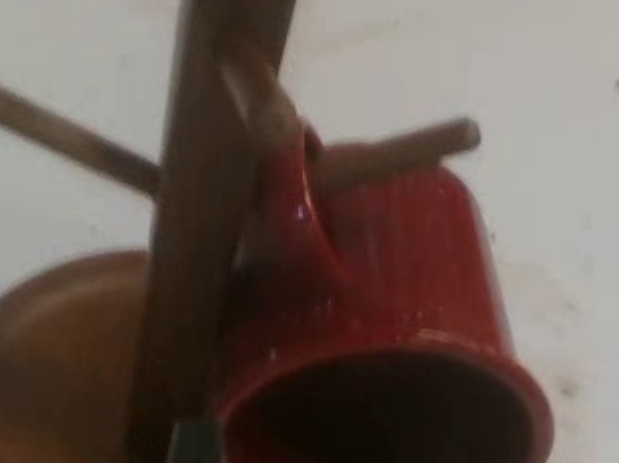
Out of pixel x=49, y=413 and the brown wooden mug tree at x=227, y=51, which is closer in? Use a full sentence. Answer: Between pixel x=49, y=413 and the brown wooden mug tree at x=227, y=51, the one closer to the camera is the brown wooden mug tree at x=227, y=51.
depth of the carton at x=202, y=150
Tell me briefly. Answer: There isn't a carton in this view.
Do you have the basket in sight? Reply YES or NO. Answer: NO
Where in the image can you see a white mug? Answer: I can't answer that: there isn't a white mug in the photo.
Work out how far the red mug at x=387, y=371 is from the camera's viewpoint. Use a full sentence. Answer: As far as I can tell, the red mug at x=387, y=371 is 42.5 centimetres from the camera.
